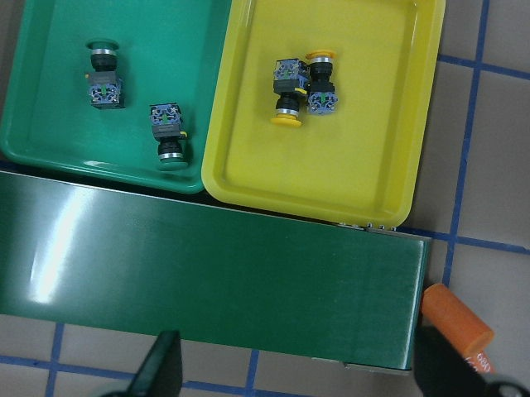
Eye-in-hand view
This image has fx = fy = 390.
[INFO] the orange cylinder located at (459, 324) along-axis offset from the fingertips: 11 inches
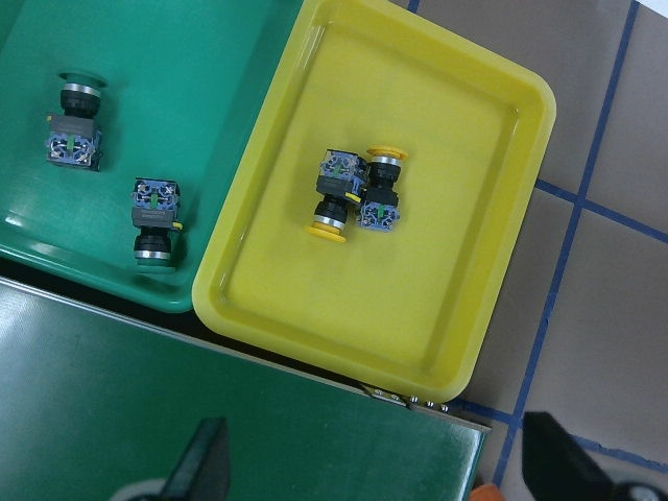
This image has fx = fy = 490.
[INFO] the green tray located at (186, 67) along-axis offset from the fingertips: 12 inches
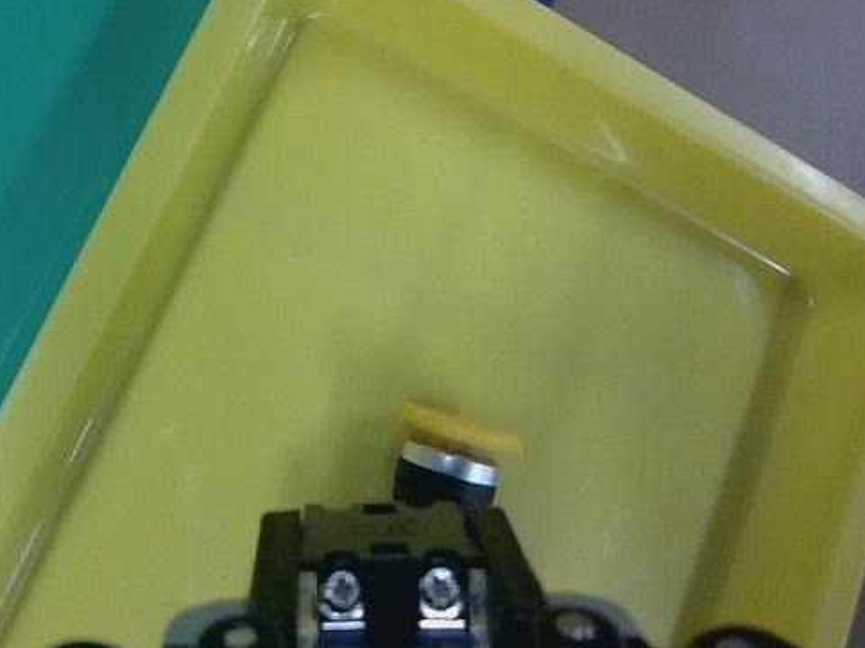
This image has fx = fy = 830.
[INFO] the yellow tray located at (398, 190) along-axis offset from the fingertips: 5 inches
